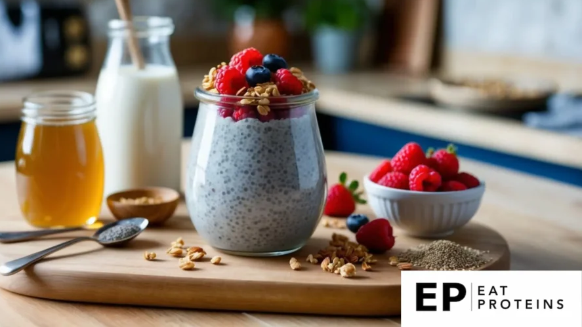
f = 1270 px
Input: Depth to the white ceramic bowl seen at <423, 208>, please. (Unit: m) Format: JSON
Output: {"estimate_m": 0.921}
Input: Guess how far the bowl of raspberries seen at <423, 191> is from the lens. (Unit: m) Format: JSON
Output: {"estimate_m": 0.924}
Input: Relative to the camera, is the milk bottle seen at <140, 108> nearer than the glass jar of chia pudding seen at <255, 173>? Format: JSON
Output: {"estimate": false}
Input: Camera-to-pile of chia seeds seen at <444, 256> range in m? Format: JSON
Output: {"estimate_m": 0.867}
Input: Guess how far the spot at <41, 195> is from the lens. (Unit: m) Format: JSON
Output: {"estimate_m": 0.956}
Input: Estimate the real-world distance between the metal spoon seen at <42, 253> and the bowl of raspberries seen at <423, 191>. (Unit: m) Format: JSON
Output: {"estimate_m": 0.277}
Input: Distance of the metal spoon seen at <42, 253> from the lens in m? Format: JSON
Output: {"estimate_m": 0.882}
